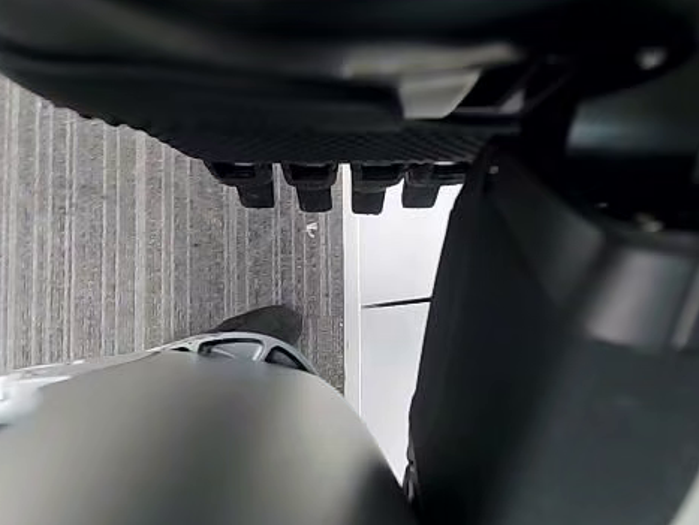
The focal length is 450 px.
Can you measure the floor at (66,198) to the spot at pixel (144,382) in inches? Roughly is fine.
distance from the floor at (66,198) to the spot at pixel (144,382) is roughly 23 inches
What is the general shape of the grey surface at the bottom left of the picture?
Smooth and rounded
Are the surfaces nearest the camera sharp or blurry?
Blurry
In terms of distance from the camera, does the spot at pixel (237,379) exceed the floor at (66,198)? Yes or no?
no
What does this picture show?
A close-up view past dark machine-like parts and a rounded grey surface, with a striped grey carpet and a white surface beyond them.
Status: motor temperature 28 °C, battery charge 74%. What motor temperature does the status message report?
The motor temperature is 28 °C.
